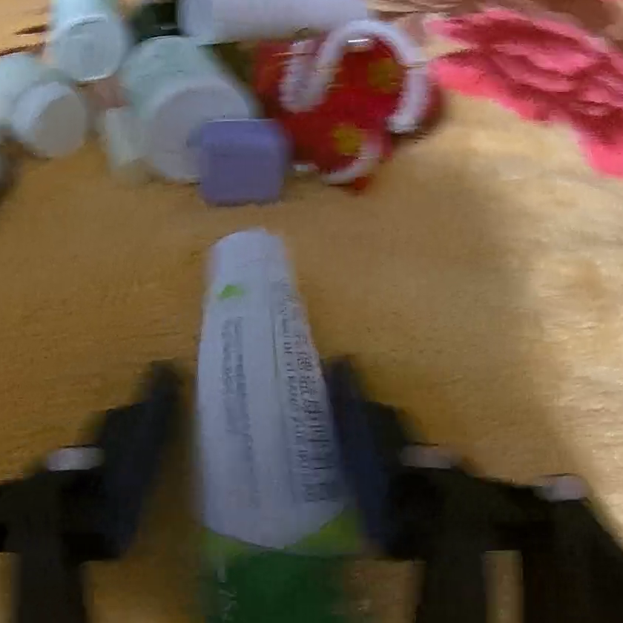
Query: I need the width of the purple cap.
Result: Roughly 3.4cm
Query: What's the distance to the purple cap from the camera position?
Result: Roughly 16.7cm
